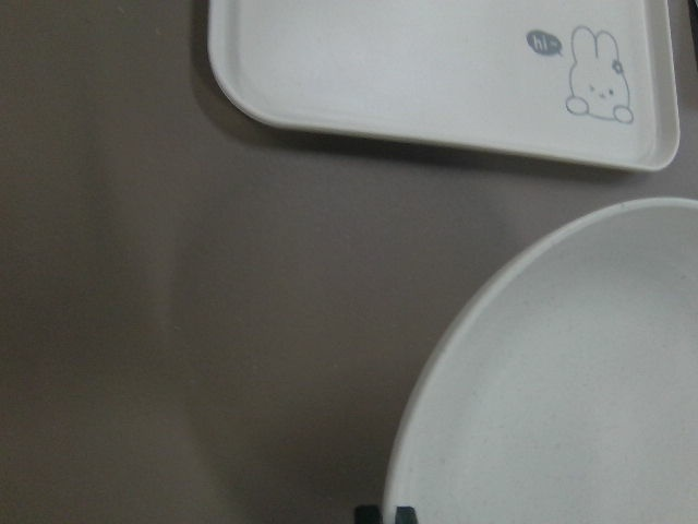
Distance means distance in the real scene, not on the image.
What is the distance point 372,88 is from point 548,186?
117 mm

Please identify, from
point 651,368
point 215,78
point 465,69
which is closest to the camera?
point 651,368

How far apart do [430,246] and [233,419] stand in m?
0.122

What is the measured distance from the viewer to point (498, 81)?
0.916ft

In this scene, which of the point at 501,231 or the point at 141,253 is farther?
the point at 501,231

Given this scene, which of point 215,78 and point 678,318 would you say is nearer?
point 678,318

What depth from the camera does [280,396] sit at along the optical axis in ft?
0.712

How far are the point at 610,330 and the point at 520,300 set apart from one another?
44mm

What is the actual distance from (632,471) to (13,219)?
0.816ft

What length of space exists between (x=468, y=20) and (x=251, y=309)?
19.5 centimetres

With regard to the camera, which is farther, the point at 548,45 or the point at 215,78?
the point at 548,45

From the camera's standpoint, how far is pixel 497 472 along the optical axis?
17.6cm

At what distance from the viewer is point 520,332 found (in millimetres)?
174

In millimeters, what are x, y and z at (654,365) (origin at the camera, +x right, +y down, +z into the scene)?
(118, 39, 195)

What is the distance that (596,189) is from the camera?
0.996 ft

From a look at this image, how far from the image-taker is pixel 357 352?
0.233 m

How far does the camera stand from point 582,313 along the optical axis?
0.182 metres

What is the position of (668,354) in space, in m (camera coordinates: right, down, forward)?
(0.124, 0.035, 0.196)

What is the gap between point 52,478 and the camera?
180mm

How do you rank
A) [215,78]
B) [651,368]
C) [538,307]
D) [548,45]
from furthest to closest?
[548,45] > [215,78] > [651,368] > [538,307]

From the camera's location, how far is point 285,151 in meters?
0.227

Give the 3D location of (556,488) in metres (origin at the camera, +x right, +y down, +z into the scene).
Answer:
(0.075, 0.081, 0.183)

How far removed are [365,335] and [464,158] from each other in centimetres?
10.8
